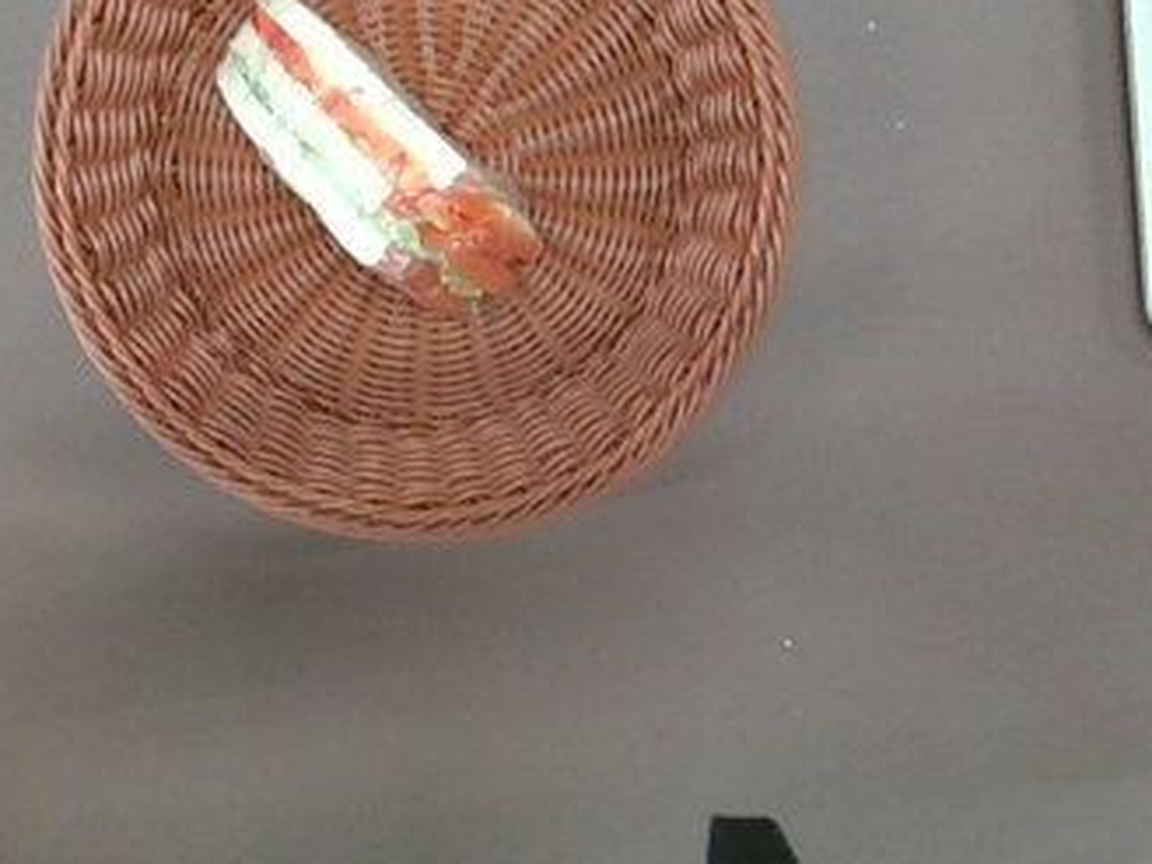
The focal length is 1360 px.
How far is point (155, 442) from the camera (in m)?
0.605
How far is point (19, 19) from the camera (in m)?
0.561
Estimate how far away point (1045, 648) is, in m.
0.622
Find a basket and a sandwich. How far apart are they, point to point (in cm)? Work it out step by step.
Basket: at (134, 320), depth ≈ 55.1 cm
Sandwich: at (369, 152), depth ≈ 46.4 cm
Gap across the image ≈ 11.1 cm
Depth gap = 55.1 - 46.4 = 8.7 cm
Straight-line distance = √(gap across the image² + depth gap²) = √(11.1² + 8.7²) = 14.1 cm
